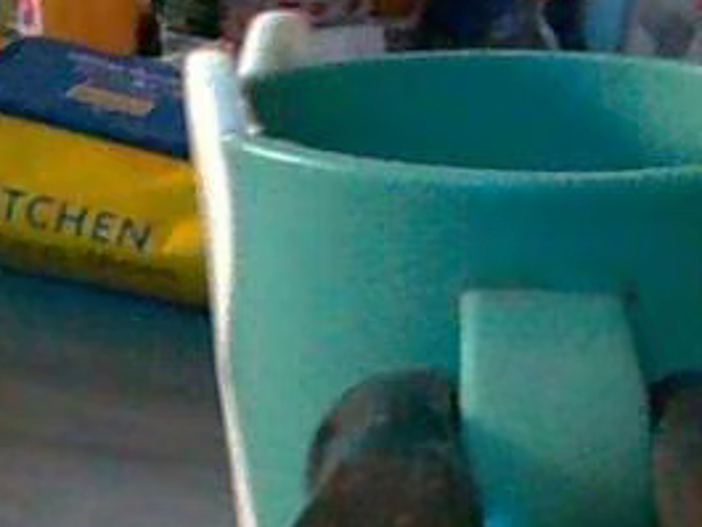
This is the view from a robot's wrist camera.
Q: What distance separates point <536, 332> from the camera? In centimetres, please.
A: The depth is 9.0 cm.
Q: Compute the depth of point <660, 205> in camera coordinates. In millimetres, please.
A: Approximately 96 mm.
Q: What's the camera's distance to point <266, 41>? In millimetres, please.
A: That's 169 mm.
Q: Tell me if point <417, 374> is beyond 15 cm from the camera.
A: no
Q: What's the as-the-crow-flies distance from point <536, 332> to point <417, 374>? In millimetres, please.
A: Around 11 mm.
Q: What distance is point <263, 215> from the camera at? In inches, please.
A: It's about 4.4 in away.
